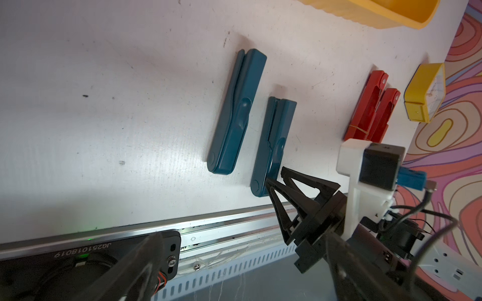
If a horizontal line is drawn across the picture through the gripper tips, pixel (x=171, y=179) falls above it.
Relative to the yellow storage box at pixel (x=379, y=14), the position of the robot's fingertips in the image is lower.
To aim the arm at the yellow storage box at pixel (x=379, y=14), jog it 16.4 cm to the right and 13.1 cm up.
